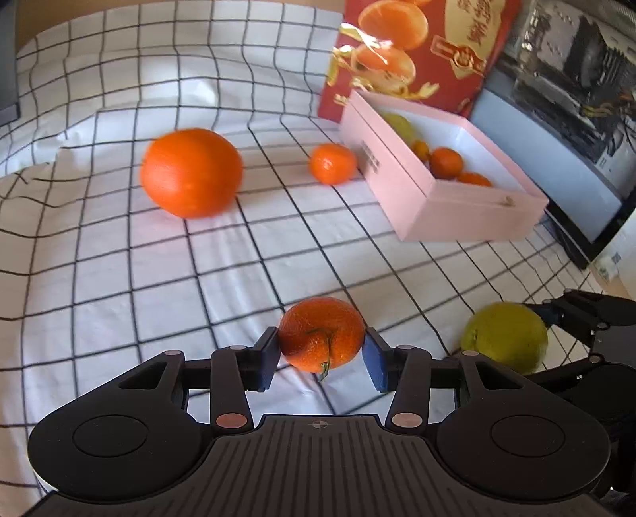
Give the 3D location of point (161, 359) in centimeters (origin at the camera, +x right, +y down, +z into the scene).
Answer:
(-5.0, 3.1, 8.3)

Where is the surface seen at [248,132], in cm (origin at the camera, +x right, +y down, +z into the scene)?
(-8.4, -15.6, 32.8)

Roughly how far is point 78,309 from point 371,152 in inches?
11.60

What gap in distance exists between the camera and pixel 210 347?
161mm

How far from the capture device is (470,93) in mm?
362

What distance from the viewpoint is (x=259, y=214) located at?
241mm

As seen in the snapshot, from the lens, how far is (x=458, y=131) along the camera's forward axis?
1.285 ft

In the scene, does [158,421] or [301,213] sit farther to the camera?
[301,213]

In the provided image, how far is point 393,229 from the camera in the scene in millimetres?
265

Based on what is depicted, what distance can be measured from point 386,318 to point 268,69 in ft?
1.137

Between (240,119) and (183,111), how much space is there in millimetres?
73

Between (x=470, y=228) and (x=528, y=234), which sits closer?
(x=470, y=228)

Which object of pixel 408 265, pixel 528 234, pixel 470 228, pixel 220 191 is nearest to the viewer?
pixel 220 191

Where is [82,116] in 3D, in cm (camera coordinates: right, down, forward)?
(-26.3, -16.3, 22.2)

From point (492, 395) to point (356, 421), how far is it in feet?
0.123

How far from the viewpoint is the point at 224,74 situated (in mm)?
288

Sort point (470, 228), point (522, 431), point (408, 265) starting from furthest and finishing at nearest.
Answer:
1. point (470, 228)
2. point (408, 265)
3. point (522, 431)

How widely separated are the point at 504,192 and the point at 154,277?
30.1 centimetres

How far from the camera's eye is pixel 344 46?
1.033 feet

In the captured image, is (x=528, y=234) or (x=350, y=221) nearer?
(x=350, y=221)

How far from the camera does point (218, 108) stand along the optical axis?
294 mm

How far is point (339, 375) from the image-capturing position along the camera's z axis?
167 mm
